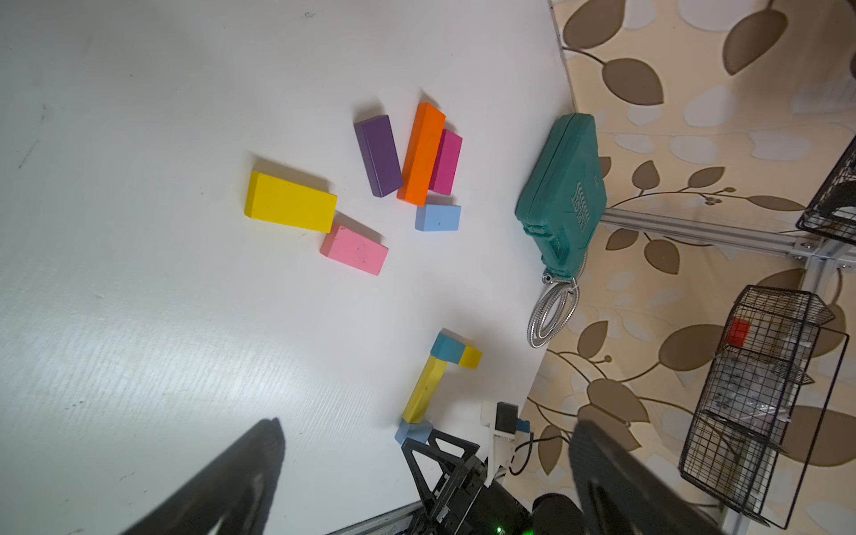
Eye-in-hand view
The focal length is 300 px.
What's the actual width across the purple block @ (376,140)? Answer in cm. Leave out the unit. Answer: 3.1
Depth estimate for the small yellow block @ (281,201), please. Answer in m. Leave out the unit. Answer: 0.212
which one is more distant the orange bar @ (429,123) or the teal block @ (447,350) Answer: teal block
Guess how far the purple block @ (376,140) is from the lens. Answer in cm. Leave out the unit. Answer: 25.5
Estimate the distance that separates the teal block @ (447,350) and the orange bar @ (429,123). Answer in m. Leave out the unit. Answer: 0.271
